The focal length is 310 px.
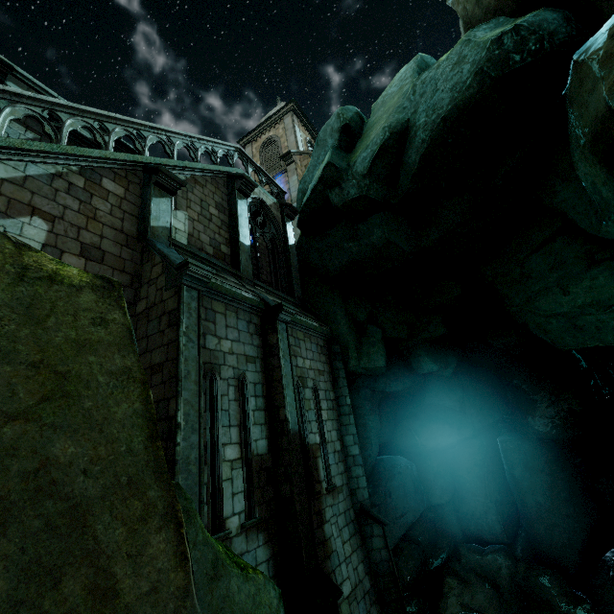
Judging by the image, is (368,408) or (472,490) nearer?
(368,408)

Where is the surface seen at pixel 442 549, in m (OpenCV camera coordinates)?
(6.68, 11.92, 15.11)

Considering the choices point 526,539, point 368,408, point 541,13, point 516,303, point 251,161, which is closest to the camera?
point 541,13

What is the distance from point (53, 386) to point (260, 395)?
6551 mm

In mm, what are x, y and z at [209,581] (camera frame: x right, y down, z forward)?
(-820, 2315, 2586)

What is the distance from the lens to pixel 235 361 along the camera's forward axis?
7492mm

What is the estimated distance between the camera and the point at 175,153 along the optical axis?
374 inches

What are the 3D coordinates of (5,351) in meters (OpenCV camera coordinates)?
(-1.50, 0.22, 1.52)

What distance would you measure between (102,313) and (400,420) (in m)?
16.3

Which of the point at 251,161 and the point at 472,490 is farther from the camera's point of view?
the point at 472,490

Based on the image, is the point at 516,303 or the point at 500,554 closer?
the point at 516,303

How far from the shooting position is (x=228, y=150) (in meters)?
12.4

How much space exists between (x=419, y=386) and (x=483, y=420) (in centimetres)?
359

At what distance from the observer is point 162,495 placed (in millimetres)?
1572

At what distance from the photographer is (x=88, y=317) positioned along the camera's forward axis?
2027 mm

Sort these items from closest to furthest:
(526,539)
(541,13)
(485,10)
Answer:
(541,13) < (485,10) < (526,539)

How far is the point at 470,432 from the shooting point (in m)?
15.3

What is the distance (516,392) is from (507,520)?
20.1 feet

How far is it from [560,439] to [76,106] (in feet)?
70.8

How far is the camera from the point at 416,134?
320 inches

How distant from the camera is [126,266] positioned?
6.96 m

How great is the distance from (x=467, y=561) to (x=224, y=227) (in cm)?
1828

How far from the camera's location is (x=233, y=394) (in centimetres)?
708
